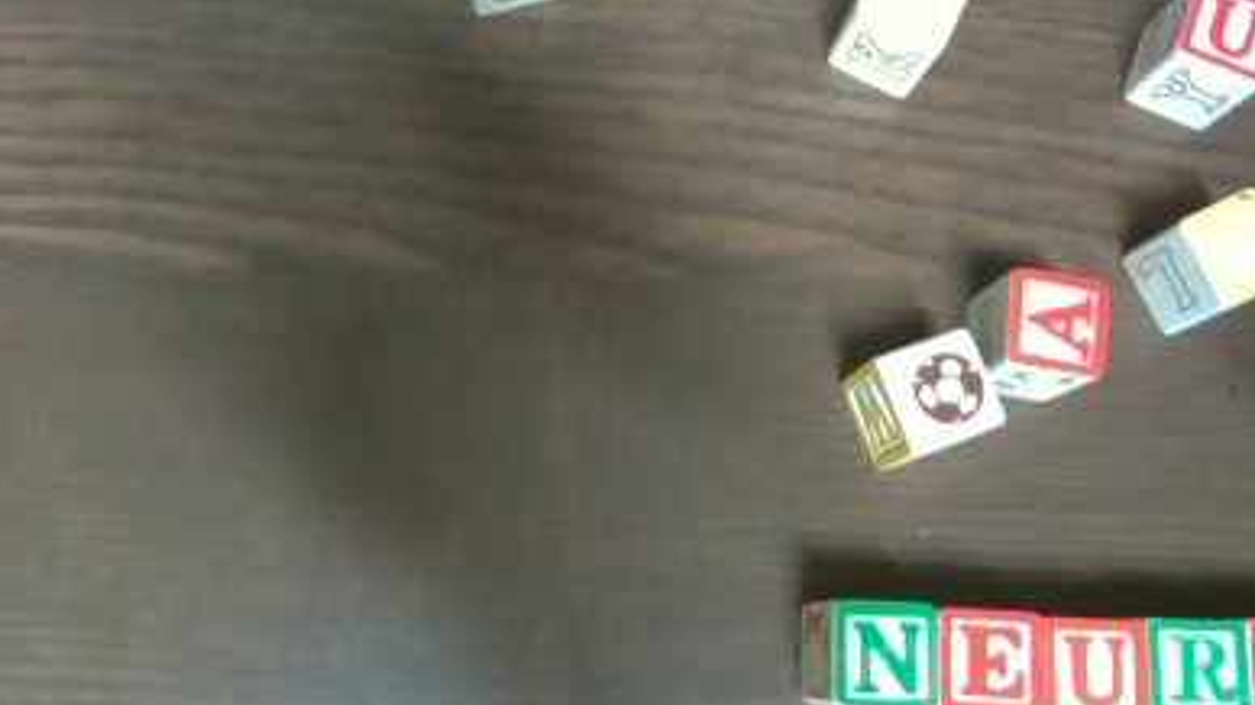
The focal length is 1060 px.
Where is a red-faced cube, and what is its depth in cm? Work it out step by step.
Location: (1043, 312)
Endpoints: (975, 334), (1107, 334)
Size in pixels = 1107 - 975 = 132 px
Actual size ≈ 3.6 cm
Depth = focal length * actual size / size in pixels = 1060 * 3.6 / 132 = 28.9 cm
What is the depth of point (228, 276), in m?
0.321
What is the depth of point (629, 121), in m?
0.339
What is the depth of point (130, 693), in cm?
29.9
